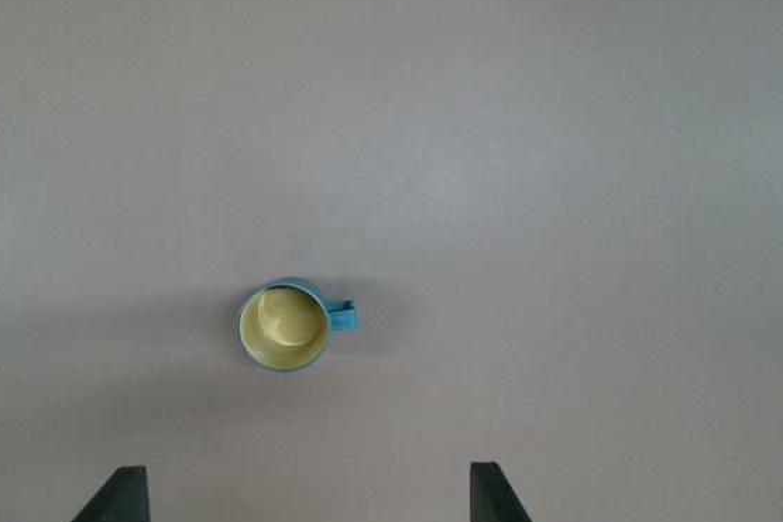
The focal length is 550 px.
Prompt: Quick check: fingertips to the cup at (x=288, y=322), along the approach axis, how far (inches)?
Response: Looks like 16.1 inches.

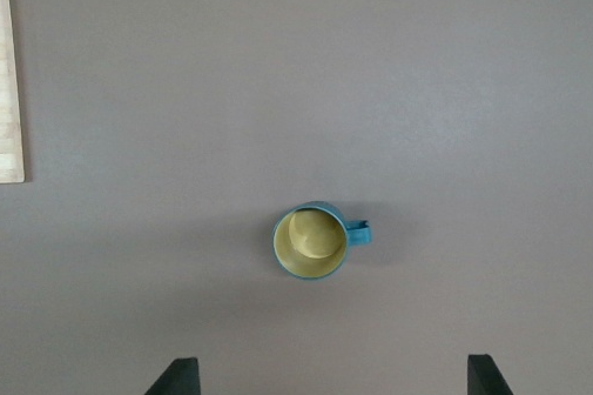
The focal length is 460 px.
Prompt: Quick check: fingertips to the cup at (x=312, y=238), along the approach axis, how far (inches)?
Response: Looks like 16.1 inches.

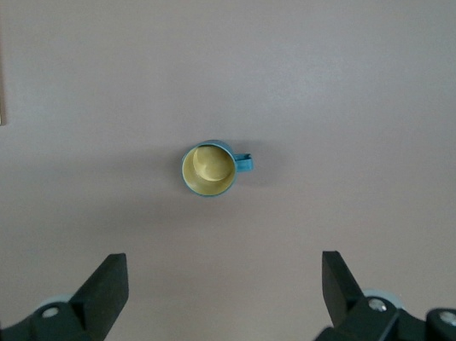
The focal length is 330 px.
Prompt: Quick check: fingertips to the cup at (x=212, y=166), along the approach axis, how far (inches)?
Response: Looks like 16.1 inches.

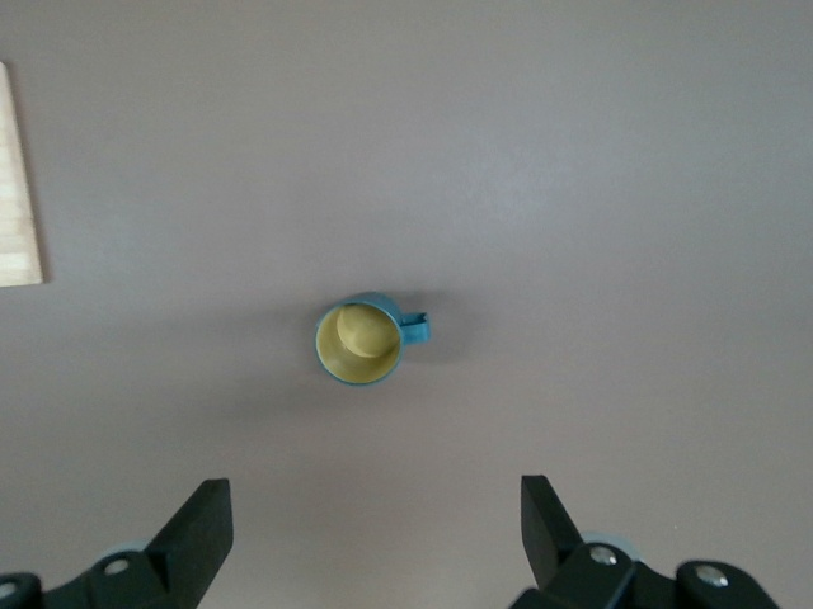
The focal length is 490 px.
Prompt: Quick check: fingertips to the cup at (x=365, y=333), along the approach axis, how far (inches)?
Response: Looks like 14.9 inches.

